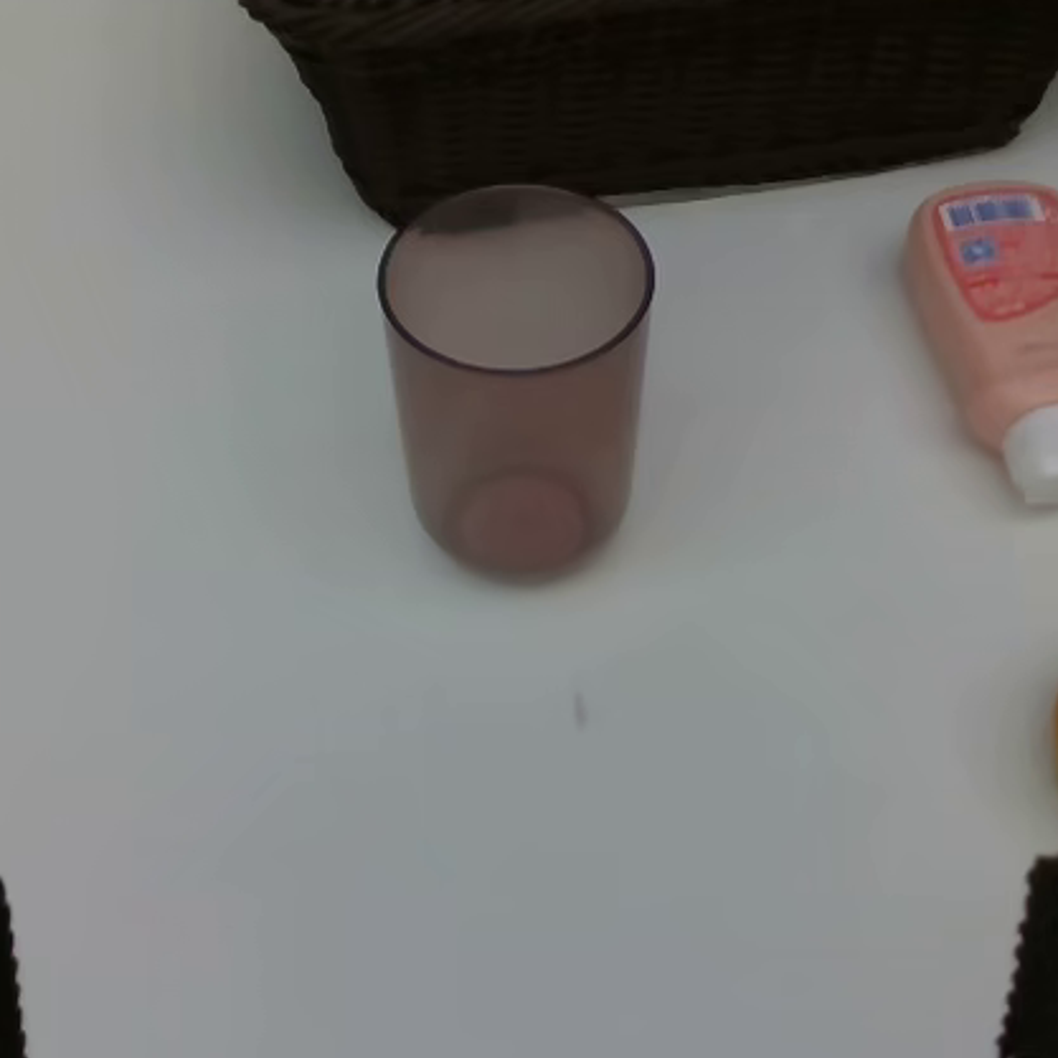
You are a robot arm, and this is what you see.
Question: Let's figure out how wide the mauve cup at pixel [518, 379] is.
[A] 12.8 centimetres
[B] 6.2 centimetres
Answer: B

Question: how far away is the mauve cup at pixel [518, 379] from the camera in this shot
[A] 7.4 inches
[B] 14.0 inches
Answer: B

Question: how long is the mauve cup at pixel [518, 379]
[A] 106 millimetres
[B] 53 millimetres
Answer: A

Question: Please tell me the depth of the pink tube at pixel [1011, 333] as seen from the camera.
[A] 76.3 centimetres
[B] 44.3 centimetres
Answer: B

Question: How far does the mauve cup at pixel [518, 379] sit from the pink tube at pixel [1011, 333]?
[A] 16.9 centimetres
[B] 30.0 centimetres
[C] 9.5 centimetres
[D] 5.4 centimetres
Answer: A

